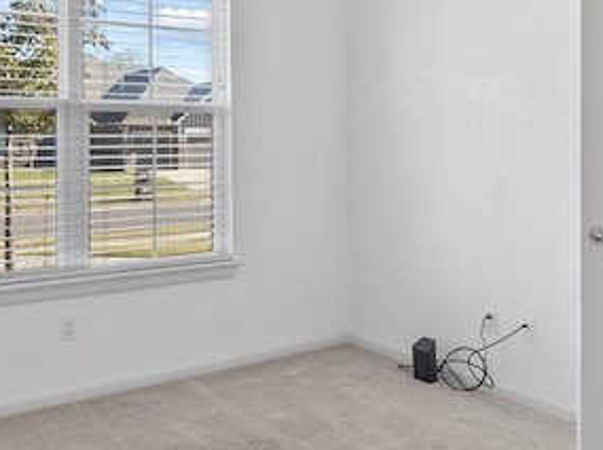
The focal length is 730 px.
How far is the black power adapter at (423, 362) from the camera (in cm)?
401.6
